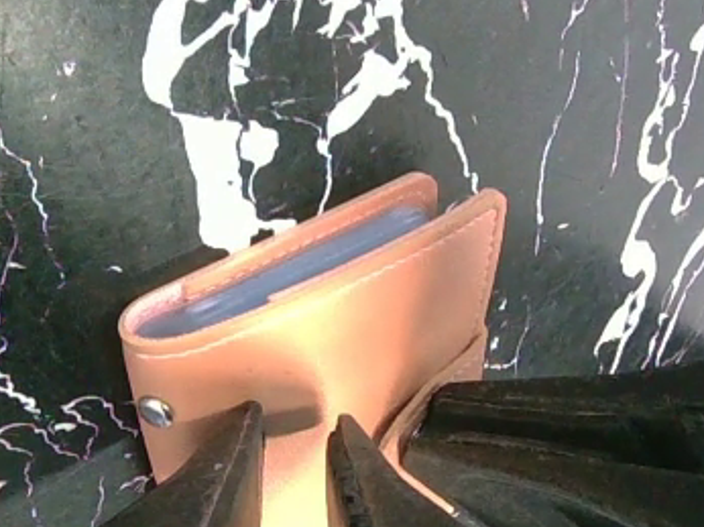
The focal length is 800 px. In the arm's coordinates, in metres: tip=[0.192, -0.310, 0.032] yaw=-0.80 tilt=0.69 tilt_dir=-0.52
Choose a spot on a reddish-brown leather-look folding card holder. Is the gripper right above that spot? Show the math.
Reddish-brown leather-look folding card holder: at (381, 328)
Spot straight below the gripper: (288, 422)
Error right in the image ≈ 0.022 m
Error up in the image ≈ 0.012 m
Image right, in the arm's axes = (cos(yaw), sin(yaw)) = (cos(-0.80), sin(-0.80)) = (0.697, -0.717)
Image up, in the arm's axes = (-sin(yaw), cos(yaw)) = (0.717, 0.697)
Move = error right · image right + error up · image up = 0.022 · (0.697, -0.717) + 0.012 · (0.717, 0.697) = (0.024, -0.007) m
Goal = tip + move = (0.192, -0.310) + (0.024, -0.007) = (0.216, -0.317) m
Length of the move = √(0.024² + (-0.007)²) = 0.025 m
Lined up (within 0.02 m)? 0.025 ≥ 0.02, so no
